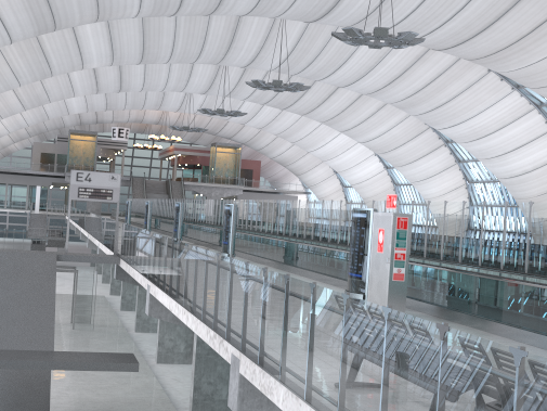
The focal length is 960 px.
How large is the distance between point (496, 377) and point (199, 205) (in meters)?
50.2

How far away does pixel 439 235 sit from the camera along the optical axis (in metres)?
21.4

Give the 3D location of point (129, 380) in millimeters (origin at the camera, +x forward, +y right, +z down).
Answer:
(36483, -5429, 6590)

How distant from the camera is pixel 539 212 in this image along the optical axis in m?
17.1

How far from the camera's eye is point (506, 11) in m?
46.5

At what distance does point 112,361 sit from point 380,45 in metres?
22.9

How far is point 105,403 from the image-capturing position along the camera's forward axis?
3190 centimetres

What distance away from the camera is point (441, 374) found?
5734mm

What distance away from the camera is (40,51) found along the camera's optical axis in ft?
197

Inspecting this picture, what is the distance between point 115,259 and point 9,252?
3.10m

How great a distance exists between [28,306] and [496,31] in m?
30.8

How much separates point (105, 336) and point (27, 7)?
16.2 meters

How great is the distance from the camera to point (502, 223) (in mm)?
18517

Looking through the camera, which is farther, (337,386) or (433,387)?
(337,386)

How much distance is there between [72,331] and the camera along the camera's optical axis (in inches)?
1932

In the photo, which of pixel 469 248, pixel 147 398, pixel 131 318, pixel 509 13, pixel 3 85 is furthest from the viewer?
pixel 3 85

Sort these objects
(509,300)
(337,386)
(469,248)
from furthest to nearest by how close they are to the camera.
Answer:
1. (469,248)
2. (509,300)
3. (337,386)

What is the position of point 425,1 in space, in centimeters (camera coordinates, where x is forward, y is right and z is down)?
(4639, 736, -987)

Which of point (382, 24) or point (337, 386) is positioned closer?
point (337, 386)

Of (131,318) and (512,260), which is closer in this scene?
(512,260)

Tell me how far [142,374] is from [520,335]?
25.7 meters

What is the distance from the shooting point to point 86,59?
206 ft

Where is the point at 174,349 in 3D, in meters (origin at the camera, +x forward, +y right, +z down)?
(41.42, -4.22, 6.19)
